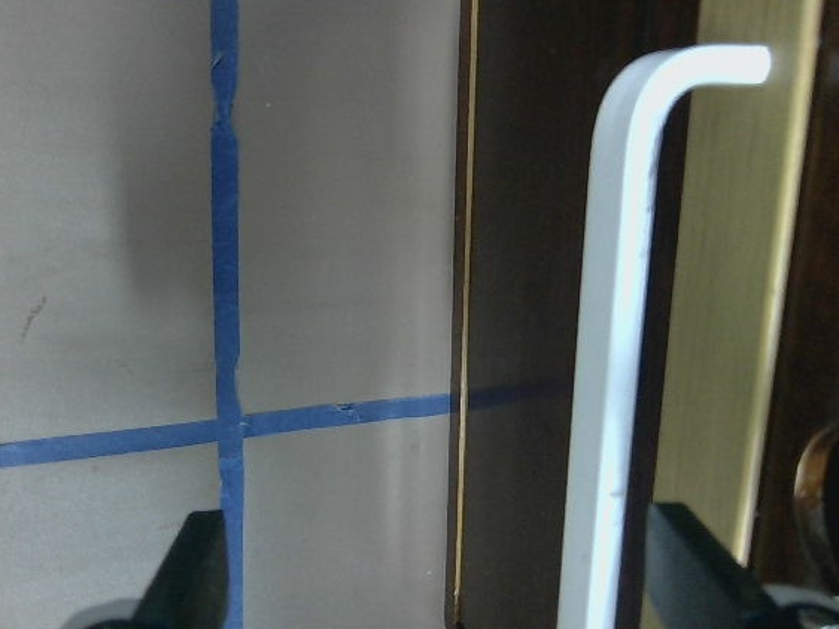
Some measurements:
Q1. Tell me which way, left or right, the TCP should go for the pale bent handle at pixel (640, 99).
A1. Relative to the gripper, the pale bent handle at pixel (640, 99) is on the right.

Q2. In the wrist cam, what up/down offset separates the end effector's pointing axis from the pale bent handle at pixel (640, 99)? [cm]
A2. To line the gripper up with the pale bent handle at pixel (640, 99) in its own frame, it must move 9.4 cm up.

